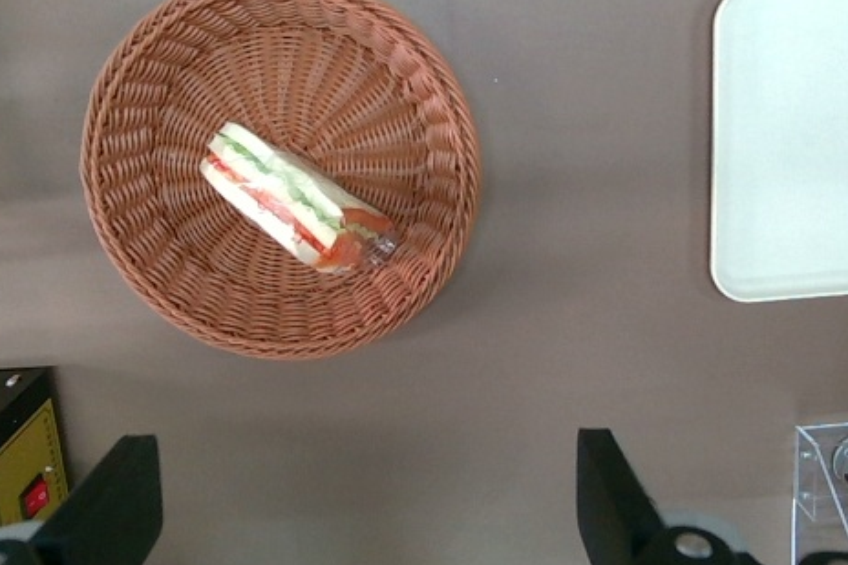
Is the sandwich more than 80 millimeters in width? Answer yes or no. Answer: no
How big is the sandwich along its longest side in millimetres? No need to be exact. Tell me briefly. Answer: About 161 millimeters, I think.
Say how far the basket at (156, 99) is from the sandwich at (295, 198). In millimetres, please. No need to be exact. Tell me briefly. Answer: Best guess: 154 millimeters.
